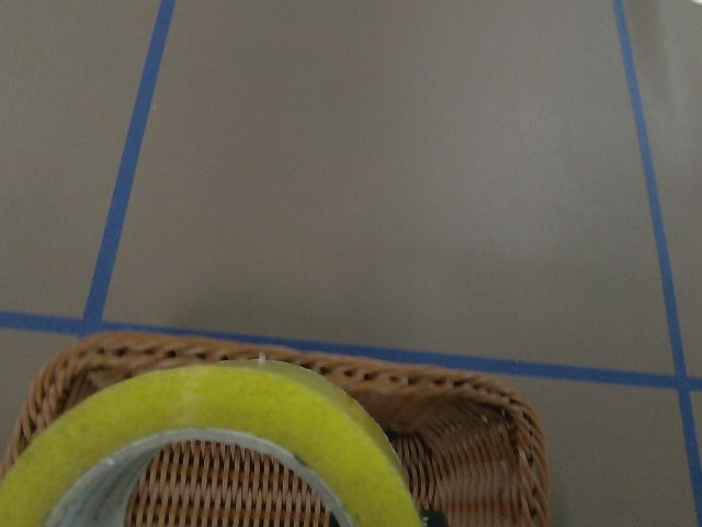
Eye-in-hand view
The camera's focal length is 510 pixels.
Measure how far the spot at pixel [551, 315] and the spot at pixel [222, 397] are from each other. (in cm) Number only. 30.2
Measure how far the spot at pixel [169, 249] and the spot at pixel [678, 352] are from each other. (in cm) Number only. 36.8
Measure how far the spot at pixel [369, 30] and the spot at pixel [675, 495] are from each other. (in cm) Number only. 40.6
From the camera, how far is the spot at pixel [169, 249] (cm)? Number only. 32.1
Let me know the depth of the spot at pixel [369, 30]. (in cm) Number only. 41.1
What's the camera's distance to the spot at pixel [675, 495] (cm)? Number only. 33.9
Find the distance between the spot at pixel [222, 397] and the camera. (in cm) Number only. 11.5
